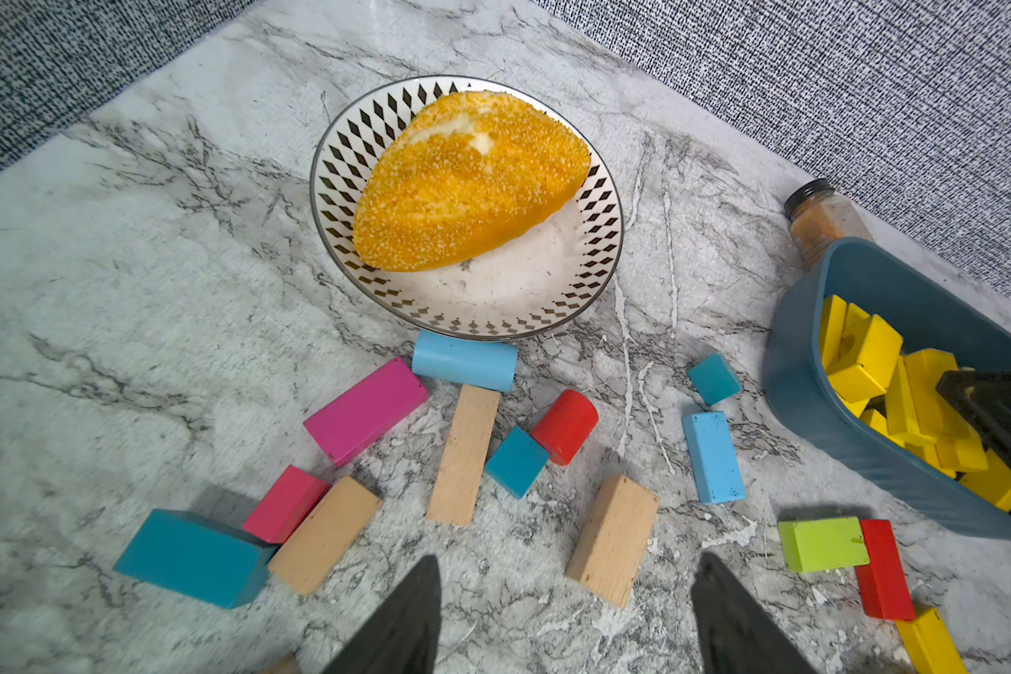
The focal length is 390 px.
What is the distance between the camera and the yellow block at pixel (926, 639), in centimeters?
about 26.3 centimeters
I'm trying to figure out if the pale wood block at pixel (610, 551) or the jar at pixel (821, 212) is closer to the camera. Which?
the pale wood block
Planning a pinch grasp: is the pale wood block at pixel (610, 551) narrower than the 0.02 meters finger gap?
no
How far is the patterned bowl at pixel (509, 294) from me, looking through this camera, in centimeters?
about 27.6 centimeters
